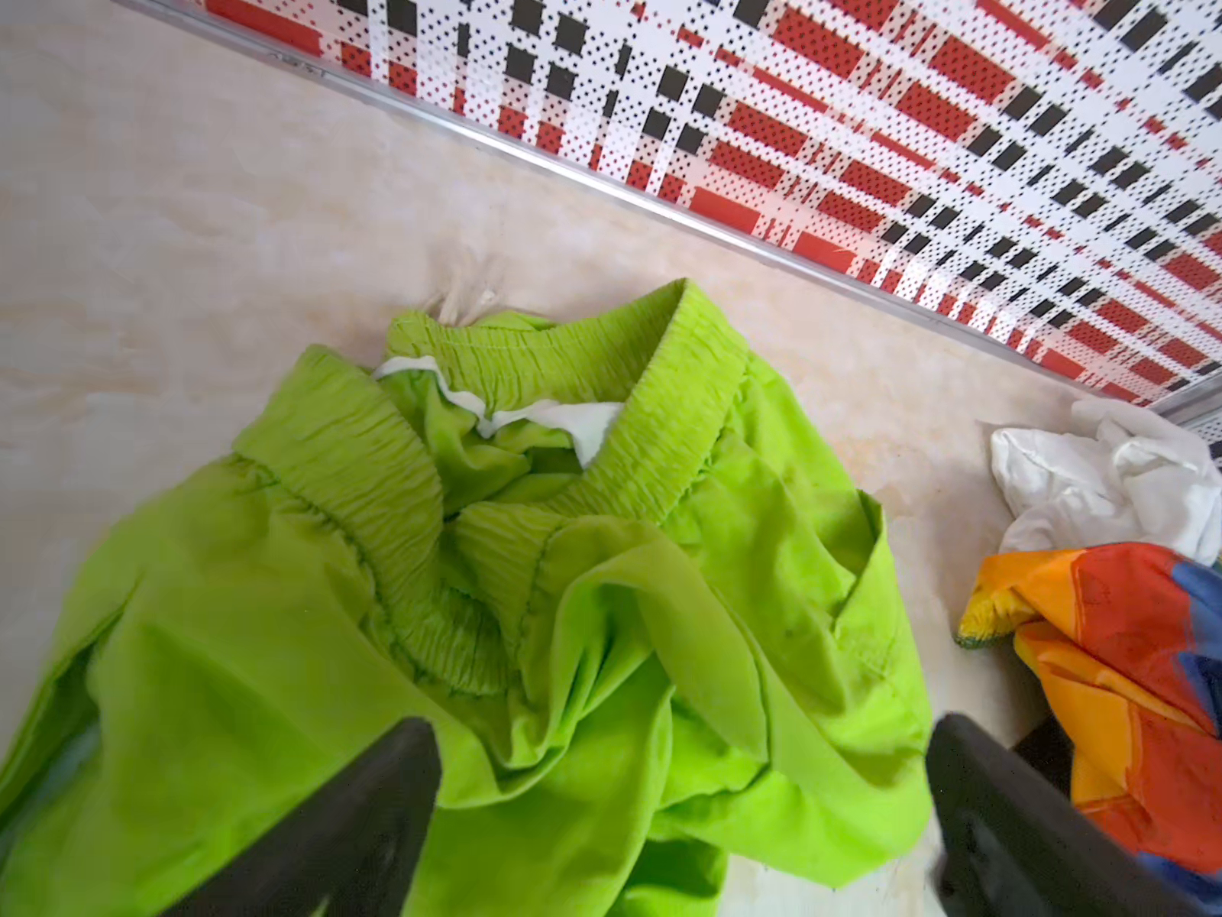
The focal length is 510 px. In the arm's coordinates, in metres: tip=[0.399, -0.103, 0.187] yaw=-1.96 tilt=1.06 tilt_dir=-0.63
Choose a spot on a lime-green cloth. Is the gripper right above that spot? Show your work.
Lime-green cloth: pixel (608, 701)
Spot straight below the gripper: (558, 767)
Gap right in the picture ≈ 0.014 m
Gap up in the picture ≈ 0.019 m
Picture right, in the arm's axes = (cos(yaw), sin(yaw)) = (cos(-1.96), sin(-1.96)) = (-0.379, -0.925)
Picture up, in the arm's axes = (-sin(yaw), cos(yaw)) = (0.925, -0.379)
Move = gap right × picture right + gap up × picture up = 0.014 × (-0.379, -0.925) + 0.019 × (0.925, -0.379) = (0.012, -0.020) m
Target = tip + move = (0.399, -0.103) + (0.012, -0.020) = (0.411, -0.123) m
Length of the move = √(0.012² + (-0.020)²) = 0.023 m
Lined up (within 0.02 m)? 0.023 ≥ 0.02, so no
